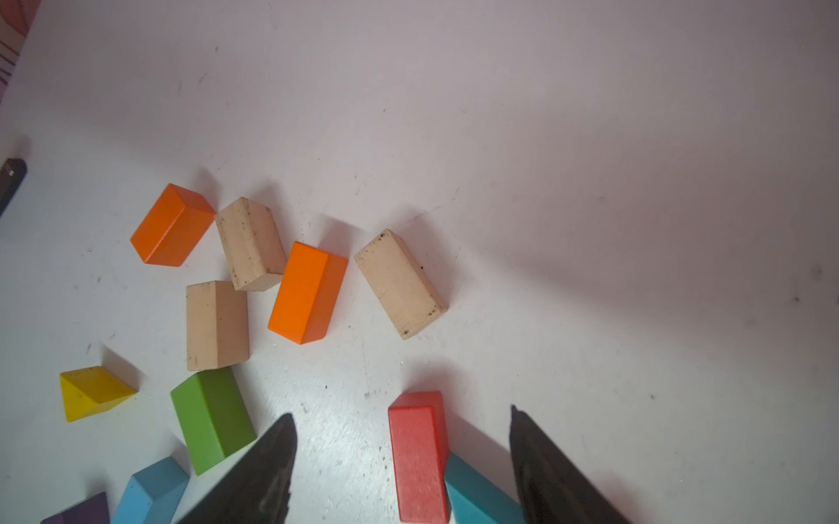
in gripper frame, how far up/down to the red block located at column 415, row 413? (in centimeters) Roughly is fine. 6 cm down.
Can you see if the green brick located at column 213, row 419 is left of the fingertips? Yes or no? Yes.
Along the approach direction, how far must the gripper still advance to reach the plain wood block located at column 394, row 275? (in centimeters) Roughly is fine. Roughly 10 cm.
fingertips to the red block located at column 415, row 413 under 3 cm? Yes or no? No.
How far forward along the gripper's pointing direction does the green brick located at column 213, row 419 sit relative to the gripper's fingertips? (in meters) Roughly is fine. Roughly 0.08 m.
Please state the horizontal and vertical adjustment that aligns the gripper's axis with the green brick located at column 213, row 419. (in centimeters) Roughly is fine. 14 cm left and 10 cm down.
